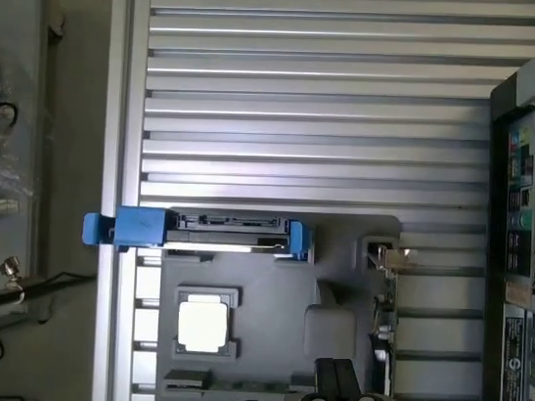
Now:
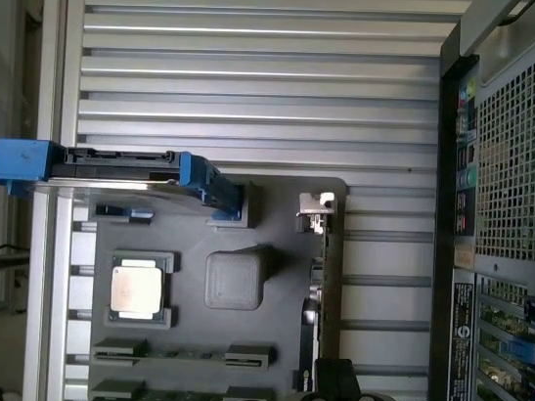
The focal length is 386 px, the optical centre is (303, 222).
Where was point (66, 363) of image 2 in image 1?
[132, 392]
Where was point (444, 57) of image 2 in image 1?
[496, 102]
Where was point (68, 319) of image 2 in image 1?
[134, 350]
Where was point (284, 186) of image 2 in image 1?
[341, 224]
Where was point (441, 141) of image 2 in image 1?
[492, 182]
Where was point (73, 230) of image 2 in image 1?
[138, 265]
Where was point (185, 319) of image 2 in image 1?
[247, 351]
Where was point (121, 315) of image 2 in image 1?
[188, 348]
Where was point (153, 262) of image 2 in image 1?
[218, 298]
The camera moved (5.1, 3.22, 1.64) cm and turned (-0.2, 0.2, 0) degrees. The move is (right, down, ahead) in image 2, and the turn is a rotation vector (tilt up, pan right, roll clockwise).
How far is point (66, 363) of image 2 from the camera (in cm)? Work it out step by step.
Same point in image 1: (132, 392)
Lens distortion: small
Corrected for the turn = (132, 392) rotated by (0.2, -0.2, 0) degrees = (131, 391)
Disparity in x = 131 - 66 = 65 px
Pixels from centre = 131 - 303 = -172 px
Depth = (focal length · move right - pixels from centre · move ahead) / disparity = (386 · 5.1 - (-172) · 1.64) / 65 = (1968.6 - (-282.08)) / 65 = 2250.68 / 65 = 34.6 cm
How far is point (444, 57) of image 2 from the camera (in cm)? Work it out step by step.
Same point in image 1: (496, 102)
Lens distortion: small
Corrected for the turn = (496, 102) rotated by (0.2, -0.2, 0) degrees = (495, 101)
Disparity in x = 495 - 444 = 51 px
Pixels from centre = 495 - 303 = 192 px
Depth = (focal length · move right - pixels from centre · move ahead) / disparity = (386 · 5.1 - 192 · 1.64) / 51 = (1968.6 - 314.88) / 51 = 1653.72 / 51 = 32.4 cm
